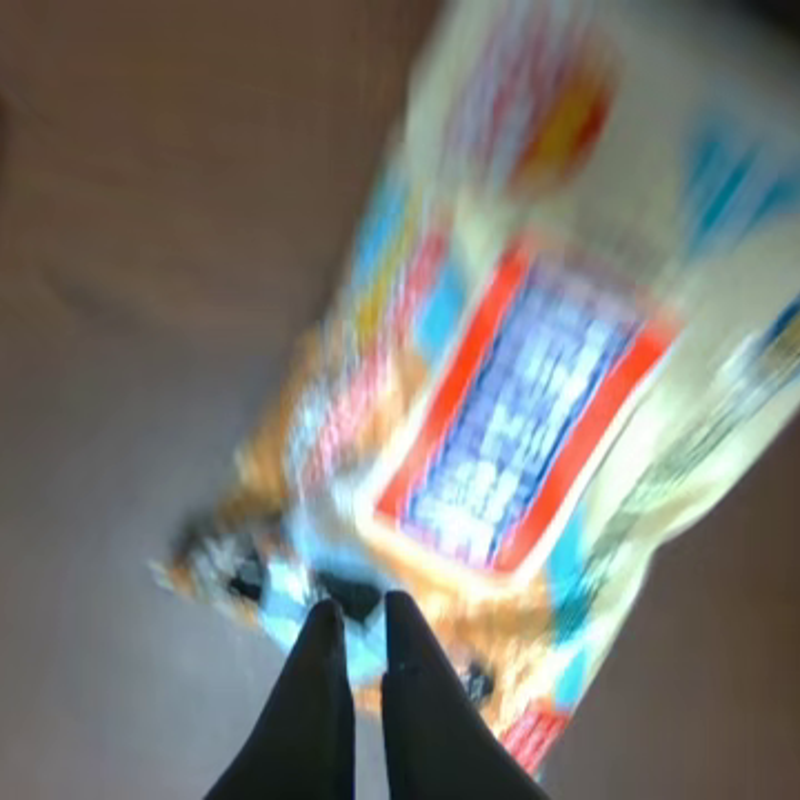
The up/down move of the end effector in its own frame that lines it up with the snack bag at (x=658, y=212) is 3.7 centimetres up.
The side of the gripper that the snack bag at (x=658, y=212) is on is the right.
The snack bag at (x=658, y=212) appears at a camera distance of 18.8 centimetres.
